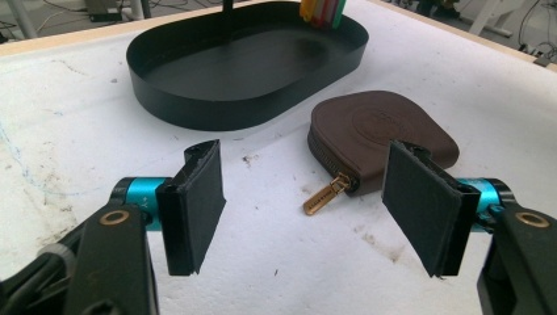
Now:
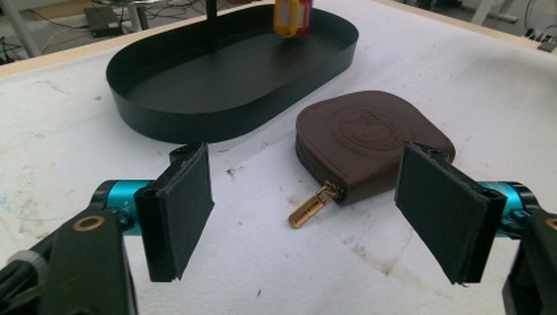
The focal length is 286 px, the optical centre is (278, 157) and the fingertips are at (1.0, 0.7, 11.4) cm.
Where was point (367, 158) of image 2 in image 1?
[379, 153]
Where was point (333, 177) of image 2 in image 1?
[346, 169]
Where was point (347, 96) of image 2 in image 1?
[358, 94]
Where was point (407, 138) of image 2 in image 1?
[415, 137]
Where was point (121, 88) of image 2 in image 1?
[139, 72]
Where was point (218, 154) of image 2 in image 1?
[233, 142]
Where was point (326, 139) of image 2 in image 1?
[340, 134]
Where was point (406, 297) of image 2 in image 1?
[412, 282]
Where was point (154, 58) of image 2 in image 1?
[169, 45]
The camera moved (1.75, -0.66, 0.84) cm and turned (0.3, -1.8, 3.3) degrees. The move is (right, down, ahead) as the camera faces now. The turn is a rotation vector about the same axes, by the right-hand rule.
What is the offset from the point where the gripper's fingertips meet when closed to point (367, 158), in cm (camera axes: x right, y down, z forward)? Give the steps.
Match in image 1: (379, 153)
Lens distortion: small
Corrected for the turn = (379, 153) rotated by (-0.3, 1.8, -3.3) degrees = (389, 148)
Disparity in x = 389 - 367 = 22 px
Pixels from centre = 389 - 278 = 111 px
Depth = (focal length · move right - pixels from centre · move ahead) / disparity = (286 · 1.75 - 111 · 0.84) / 22 = (500.5 - 93.24) / 22 = 407.26 / 22 = 18.5 cm
Right of the camera = (x - centre x) · depth / focal length = (367 - 278) · 18.5 / 286 = 5.8 cm
Down from the camera = (y - centre y) · depth / focal length = (158 - 157) · 18.5 / 286 = 0.1 cm
From the fingertips = (right, down, depth) - fingertips = (5.8, 0.1, 18.5) - (1.0, 0.7, 11.4) = (4.8, -0.6, 7.1) cm
Is that point where the fingertips would close? no
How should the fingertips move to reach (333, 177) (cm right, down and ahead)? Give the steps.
Match in image 1: (346, 169)
Lens distortion: small
Corrected for the turn = (346, 169) rotated by (-0.3, 1.8, -3.3) degrees = (356, 166)
Disparity in x = 356 - 333 = 23 px
Pixels from centre = 356 - 278 = 78 px
Depth = (focal length · move right - pixels from centre · move ahead) / disparity = (286 · 1.75 - 78 · 0.84) / 23 = (500.5 - 65.52) / 23 = 434.98 / 23 = 18.9 cm
Right of the camera = (x - centre x) · depth / focal length = (333 - 278) · 18.9 / 286 = 3.6 cm
Down from the camera = (y - centre y) · depth / focal length = (177 - 157) · 18.9 / 286 = 1.3 cm
From the fingertips = (right, down, depth) - fingertips = (3.6, 1.3, 18.9) - (1.0, 0.7, 11.4) = (2.6, 0.6, 7.5) cm
Is that point where the fingertips would close? no
